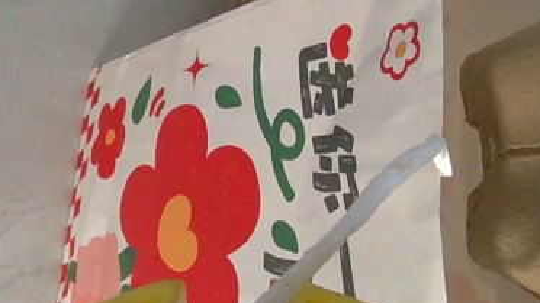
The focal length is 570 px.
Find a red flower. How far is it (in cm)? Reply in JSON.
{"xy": [109, 141], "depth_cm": 32.9}
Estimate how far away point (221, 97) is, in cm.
24.6
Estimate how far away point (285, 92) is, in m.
0.21
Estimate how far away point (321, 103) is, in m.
0.20
